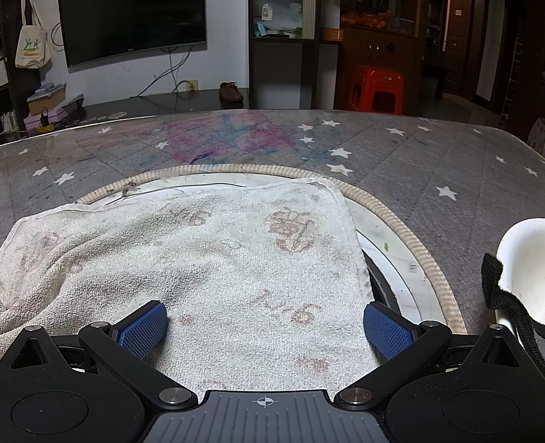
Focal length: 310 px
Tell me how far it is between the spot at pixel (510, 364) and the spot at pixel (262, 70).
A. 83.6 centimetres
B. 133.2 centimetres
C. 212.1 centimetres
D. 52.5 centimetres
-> C. 212.1 centimetres
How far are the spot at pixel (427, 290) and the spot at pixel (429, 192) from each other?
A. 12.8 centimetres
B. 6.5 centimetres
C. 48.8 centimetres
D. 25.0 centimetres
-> A. 12.8 centimetres
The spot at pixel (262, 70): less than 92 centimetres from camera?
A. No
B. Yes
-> A. No
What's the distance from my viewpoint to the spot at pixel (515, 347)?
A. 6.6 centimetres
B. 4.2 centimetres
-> A. 6.6 centimetres
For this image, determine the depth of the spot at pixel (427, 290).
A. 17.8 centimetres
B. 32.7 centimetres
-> A. 17.8 centimetres
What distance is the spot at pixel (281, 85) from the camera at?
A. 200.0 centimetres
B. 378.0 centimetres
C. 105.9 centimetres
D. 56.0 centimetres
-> A. 200.0 centimetres
